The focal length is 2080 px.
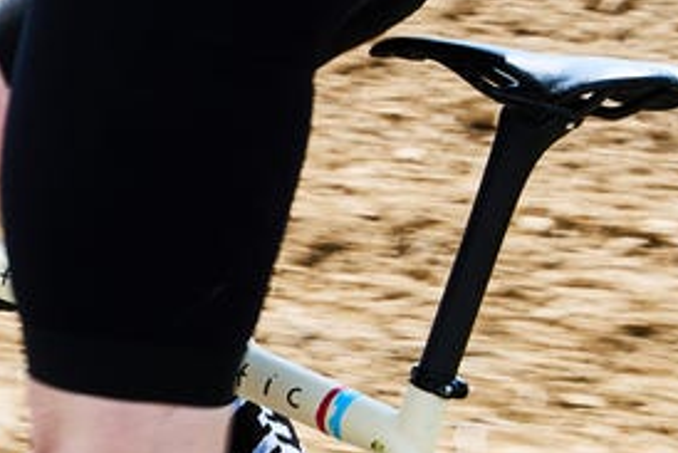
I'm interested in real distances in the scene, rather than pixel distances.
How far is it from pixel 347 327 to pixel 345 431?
2.72m

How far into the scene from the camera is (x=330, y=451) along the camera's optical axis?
4.13 m

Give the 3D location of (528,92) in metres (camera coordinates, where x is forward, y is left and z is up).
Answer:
(1.98, -0.18, 0.13)

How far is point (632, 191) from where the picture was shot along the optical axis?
219 inches

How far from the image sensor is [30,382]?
1871mm

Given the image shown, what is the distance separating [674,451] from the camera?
4.20 meters

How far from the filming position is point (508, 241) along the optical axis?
526 centimetres

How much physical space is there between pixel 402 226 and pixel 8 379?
4.18 feet

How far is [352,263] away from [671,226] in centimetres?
84

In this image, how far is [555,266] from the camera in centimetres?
515

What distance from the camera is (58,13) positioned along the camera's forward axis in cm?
178

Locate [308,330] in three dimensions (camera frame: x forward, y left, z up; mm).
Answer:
(4844, 72, -241)

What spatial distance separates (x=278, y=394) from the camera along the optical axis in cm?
216

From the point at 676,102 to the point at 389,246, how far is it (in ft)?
11.0

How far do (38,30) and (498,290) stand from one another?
10.9 feet

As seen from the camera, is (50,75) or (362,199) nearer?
(50,75)

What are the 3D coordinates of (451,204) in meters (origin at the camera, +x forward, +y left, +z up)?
(5.55, -0.30, 0.06)

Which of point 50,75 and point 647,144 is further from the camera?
point 647,144

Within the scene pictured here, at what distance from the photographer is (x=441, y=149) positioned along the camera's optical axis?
5.93 meters

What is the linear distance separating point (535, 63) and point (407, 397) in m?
0.36
